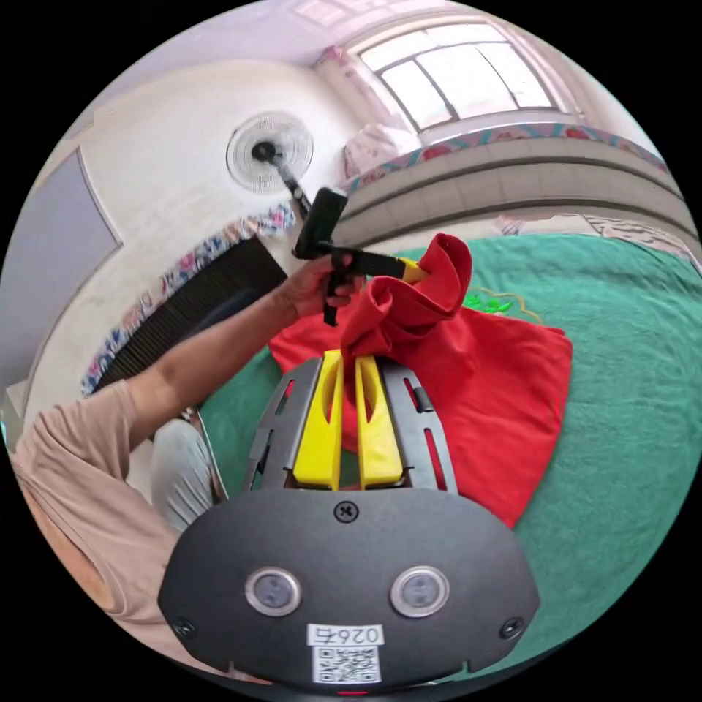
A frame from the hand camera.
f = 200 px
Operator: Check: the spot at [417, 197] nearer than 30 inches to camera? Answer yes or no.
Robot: no
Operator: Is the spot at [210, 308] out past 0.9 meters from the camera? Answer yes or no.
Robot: yes
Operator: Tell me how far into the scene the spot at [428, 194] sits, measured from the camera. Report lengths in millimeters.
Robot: In camera coordinates, the spot at [428, 194] has a depth of 1317 millimeters.
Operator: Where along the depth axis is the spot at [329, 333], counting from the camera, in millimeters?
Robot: Relative to the camera, the spot at [329, 333] sits at a depth of 605 millimeters.
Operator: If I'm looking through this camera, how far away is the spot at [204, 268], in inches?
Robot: The distance between the lens and the spot at [204, 268] is 51.4 inches.
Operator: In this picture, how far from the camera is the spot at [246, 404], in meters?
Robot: From the lens, the spot at [246, 404] is about 0.655 meters away.
